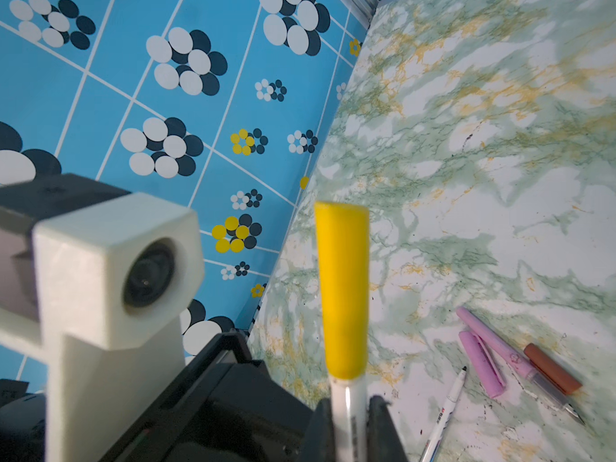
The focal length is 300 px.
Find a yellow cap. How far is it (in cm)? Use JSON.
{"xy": [342, 219], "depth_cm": 5.8}
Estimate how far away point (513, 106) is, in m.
0.328
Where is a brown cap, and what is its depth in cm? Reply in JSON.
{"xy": [553, 371], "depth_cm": 23.3}
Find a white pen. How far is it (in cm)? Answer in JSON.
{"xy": [431, 446], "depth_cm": 28.6}
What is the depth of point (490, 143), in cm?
33.7
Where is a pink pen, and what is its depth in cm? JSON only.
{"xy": [517, 363], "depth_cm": 25.2}
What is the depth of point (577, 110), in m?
0.281
